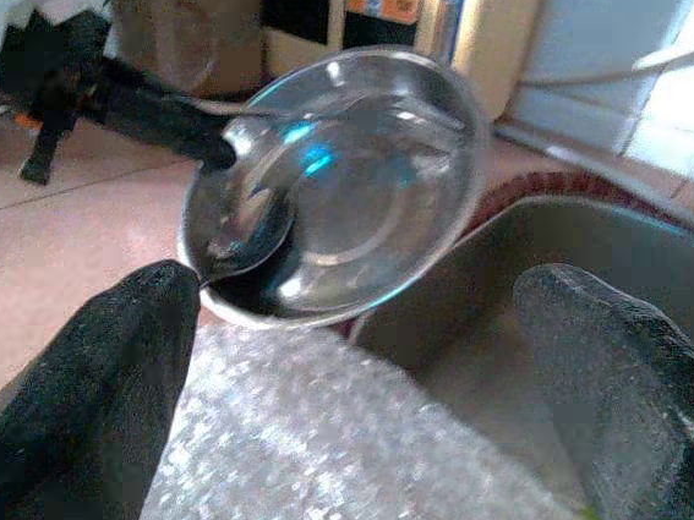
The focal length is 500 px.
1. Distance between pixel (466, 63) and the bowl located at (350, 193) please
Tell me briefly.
approx 7 inches
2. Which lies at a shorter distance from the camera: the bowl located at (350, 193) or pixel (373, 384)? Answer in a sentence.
Pretty sure it's pixel (373, 384).
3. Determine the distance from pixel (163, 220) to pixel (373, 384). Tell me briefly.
Roughly 7 inches in a straight line.
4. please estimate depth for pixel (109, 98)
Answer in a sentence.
That's 9 inches.
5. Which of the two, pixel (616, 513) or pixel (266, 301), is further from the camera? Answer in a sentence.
My answer is pixel (266, 301).
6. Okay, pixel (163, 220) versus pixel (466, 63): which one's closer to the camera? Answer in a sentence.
That would be pixel (163, 220).
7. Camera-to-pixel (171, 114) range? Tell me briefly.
Around 10 inches.
